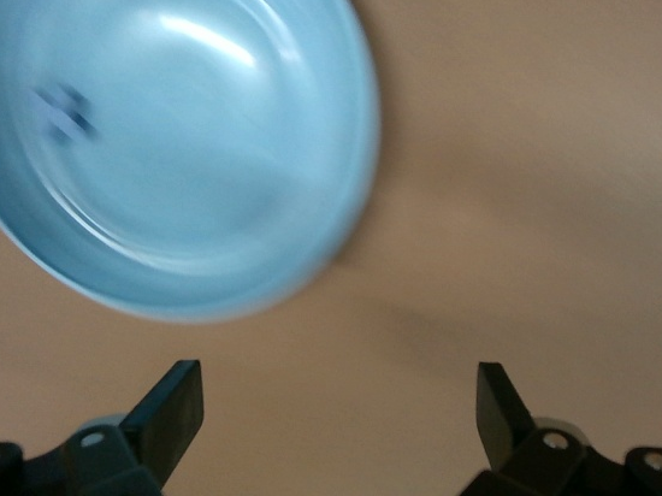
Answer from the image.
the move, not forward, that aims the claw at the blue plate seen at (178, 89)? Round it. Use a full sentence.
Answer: Pointing the fingers straight at the blue plate calls for a shift of 8 cm to the left and 12 cm up.
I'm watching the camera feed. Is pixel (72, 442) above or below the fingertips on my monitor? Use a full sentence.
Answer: Pixel (72, 442) appears below the fingertips in the 2D image.
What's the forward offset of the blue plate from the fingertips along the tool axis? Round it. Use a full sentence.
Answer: In the gripper's forward direction, the gap from the tips to the blue plate measures 7 cm.
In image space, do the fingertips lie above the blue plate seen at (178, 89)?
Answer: No.
